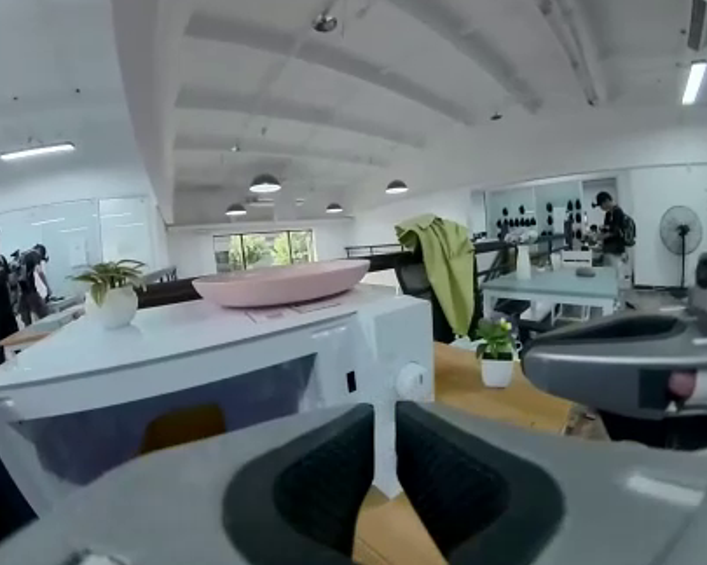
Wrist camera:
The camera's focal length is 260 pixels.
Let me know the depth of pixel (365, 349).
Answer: 24.7 cm.
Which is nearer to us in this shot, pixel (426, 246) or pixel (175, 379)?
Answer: Pixel (175, 379).
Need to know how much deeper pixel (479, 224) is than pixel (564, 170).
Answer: 146.6 cm.
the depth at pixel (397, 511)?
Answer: 25.8 cm.
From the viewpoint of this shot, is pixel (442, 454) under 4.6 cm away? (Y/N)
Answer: N.
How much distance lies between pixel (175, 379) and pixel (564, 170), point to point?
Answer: 544.3 cm.
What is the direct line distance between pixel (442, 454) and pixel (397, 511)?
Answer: 29.1 cm.
